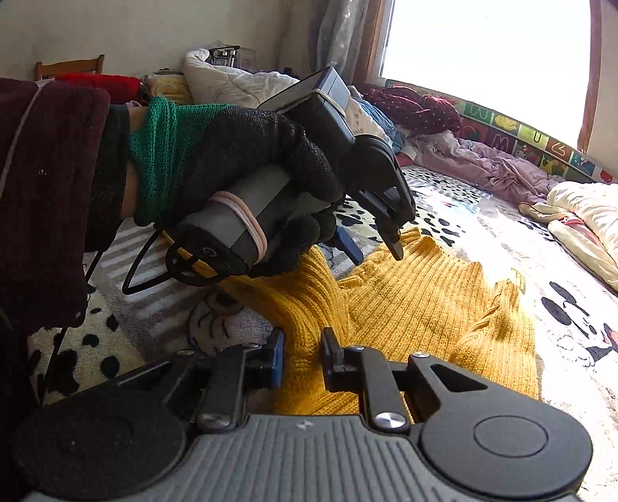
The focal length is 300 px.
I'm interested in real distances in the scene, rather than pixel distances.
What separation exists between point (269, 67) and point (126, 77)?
185.0 centimetres

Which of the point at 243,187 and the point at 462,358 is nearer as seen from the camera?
the point at 243,187

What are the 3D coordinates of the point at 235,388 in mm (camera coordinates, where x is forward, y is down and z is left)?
(68, 34, 18)

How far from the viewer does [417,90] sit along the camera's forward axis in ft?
4.929

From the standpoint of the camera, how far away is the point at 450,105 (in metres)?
1.166

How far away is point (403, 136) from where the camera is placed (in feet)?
3.862

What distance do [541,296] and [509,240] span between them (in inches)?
9.71

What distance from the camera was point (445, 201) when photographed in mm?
740

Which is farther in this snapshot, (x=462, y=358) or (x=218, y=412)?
(x=462, y=358)

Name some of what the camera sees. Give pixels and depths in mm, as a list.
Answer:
- sweater (419, 297): 292 mm

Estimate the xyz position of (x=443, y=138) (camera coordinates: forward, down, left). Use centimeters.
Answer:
(120.3, -51.9, -61.4)

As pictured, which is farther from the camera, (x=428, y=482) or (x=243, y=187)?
(x=243, y=187)

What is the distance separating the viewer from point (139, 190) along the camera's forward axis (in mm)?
118

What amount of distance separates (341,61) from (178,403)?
204.3 cm

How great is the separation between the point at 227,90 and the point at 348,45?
160.5cm

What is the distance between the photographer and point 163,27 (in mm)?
1192

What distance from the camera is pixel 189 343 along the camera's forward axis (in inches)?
8.04

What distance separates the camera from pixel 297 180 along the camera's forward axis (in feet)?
0.548
